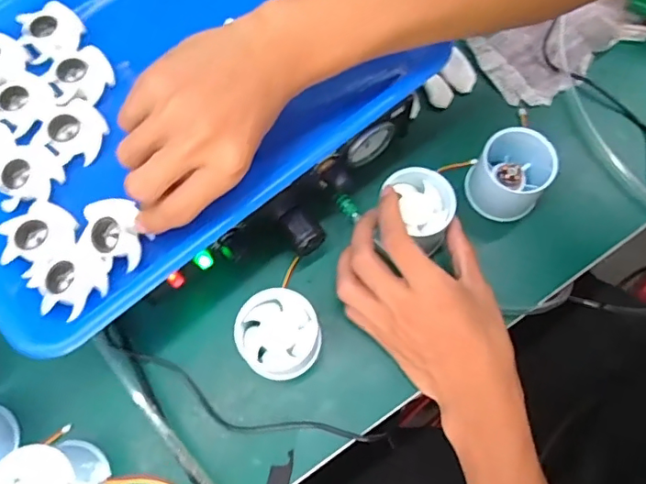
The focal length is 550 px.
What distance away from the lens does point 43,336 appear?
1.021 ft

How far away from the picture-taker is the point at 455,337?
0.336 m

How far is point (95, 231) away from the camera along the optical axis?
1.082 ft

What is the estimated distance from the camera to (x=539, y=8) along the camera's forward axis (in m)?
0.320

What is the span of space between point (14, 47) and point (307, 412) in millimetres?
331

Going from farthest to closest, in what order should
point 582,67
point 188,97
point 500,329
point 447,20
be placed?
point 582,67
point 500,329
point 447,20
point 188,97

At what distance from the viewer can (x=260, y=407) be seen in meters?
0.380

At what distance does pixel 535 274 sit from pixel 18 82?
41.9 cm

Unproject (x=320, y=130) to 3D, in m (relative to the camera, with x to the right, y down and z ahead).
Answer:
(-0.001, -0.073, 0.357)

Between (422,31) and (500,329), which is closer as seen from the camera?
(422,31)

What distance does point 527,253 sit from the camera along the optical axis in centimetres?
45.8

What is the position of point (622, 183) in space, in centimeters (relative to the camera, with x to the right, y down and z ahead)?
(24.0, -4.7, 43.3)

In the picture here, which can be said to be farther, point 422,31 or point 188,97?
point 422,31

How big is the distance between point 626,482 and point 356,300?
27.0cm

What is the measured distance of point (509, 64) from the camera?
0.464 metres

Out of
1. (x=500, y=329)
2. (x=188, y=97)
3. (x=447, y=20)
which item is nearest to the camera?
(x=188, y=97)

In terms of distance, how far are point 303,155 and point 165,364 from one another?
175 millimetres

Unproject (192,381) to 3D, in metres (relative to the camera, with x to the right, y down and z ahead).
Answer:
(-0.092, 0.098, 0.384)

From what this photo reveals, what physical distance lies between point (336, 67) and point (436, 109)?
0.521 ft

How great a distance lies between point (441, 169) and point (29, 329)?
308 mm

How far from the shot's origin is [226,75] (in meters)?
0.300

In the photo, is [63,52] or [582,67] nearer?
[63,52]

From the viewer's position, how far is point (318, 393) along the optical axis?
389 mm
